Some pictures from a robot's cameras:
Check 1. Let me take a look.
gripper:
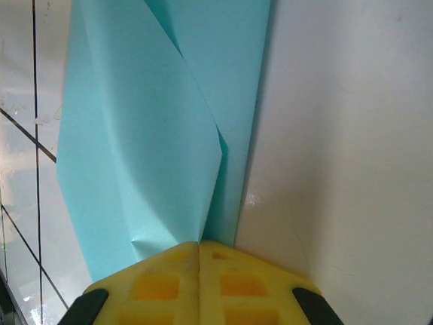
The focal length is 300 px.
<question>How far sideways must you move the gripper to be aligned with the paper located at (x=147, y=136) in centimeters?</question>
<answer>1.6 centimeters left</answer>
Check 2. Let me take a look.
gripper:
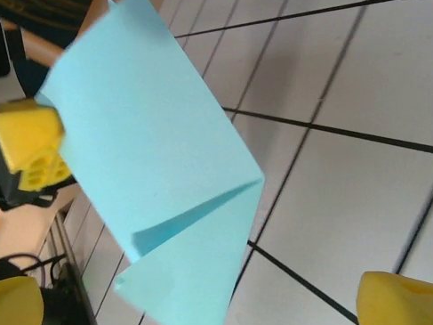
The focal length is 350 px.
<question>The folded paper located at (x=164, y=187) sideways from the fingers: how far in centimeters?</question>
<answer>1.4 centimeters left</answer>
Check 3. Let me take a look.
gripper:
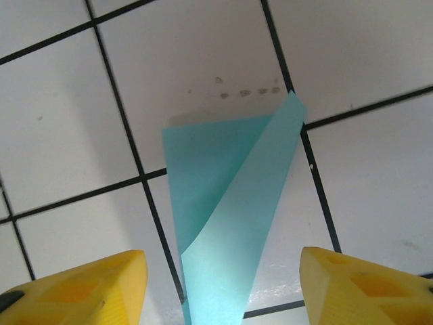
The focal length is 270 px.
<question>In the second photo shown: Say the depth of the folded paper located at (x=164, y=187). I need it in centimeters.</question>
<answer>16.4 centimeters</answer>
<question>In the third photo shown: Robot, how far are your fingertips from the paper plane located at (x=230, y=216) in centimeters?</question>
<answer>6.5 centimeters</answer>
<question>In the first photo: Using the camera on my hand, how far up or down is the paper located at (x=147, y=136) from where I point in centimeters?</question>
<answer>3.4 centimeters up</answer>
